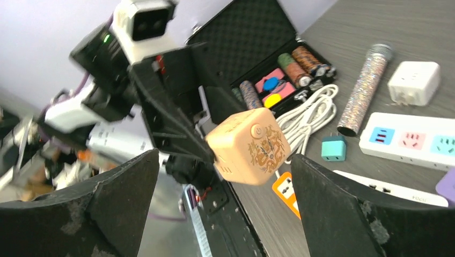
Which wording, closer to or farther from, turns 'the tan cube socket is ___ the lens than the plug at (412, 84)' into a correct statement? closer to
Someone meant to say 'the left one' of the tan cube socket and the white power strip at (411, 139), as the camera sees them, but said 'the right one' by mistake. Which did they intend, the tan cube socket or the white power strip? the tan cube socket
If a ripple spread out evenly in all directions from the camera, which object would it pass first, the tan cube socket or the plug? the tan cube socket
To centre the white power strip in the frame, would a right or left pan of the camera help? right
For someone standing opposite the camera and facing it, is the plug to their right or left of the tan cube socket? left
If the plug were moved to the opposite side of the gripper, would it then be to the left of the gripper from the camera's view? yes
